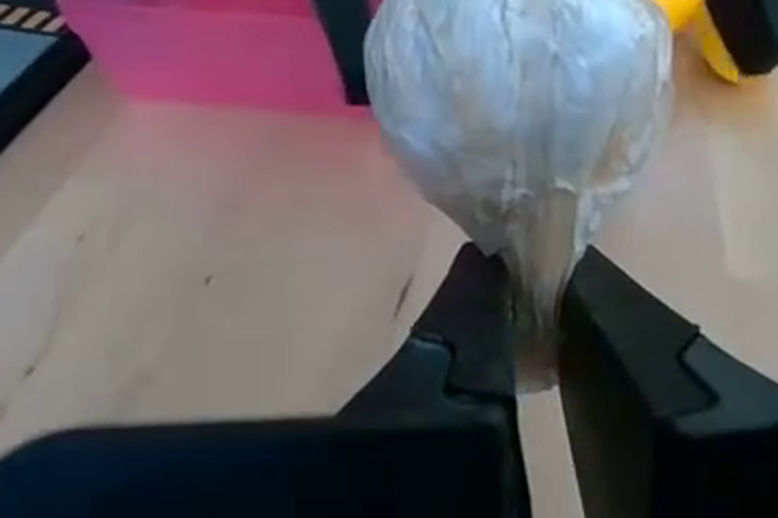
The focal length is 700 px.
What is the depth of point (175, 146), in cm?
37.3
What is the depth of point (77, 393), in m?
0.27
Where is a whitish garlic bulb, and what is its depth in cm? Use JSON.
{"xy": [519, 45], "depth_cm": 8.1}
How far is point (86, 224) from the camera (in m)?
0.33
